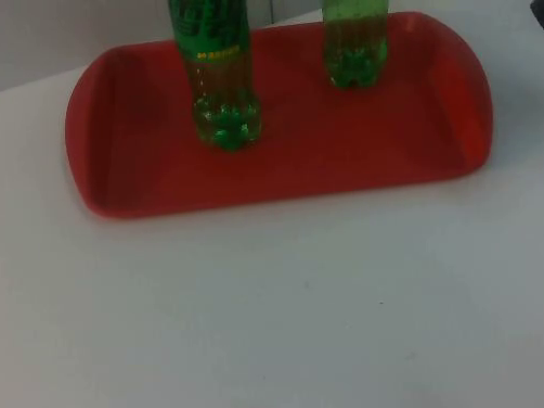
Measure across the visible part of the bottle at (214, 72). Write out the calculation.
Actual span ≈ 5.4 cm
Edges: (188, 76), (252, 68)
Apparent span = √((252 - 188)² + (76 - 68)²) = 64 px
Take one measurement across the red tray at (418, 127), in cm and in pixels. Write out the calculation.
Actual span ≈ 38.2 cm
Edges: (66, 139), (488, 88)
Apparent span = √((488 - 66)² + (139 - 88)²) = 425 px
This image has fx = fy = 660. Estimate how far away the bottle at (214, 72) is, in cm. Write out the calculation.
Distance = focal length × actual span / apparent span = 660 × 5.4 / 64 = 55.7 cm
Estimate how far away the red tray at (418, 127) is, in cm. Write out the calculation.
Distance = focal length × actual span / apparent span = 660 × 38.2 / 425 = 59.3 cm
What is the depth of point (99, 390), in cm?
46.3
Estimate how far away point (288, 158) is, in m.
0.601
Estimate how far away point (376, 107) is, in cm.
64.1
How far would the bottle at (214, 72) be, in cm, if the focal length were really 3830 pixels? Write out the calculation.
Distance = focal length × actual span / apparent span = 3830 × 5.4 / 64 = 323.2 cm
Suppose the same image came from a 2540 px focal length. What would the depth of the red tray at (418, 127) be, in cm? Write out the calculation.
Distance = focal length × actual span / apparent span = 2540 × 38.2 / 425 = 228.3 cm
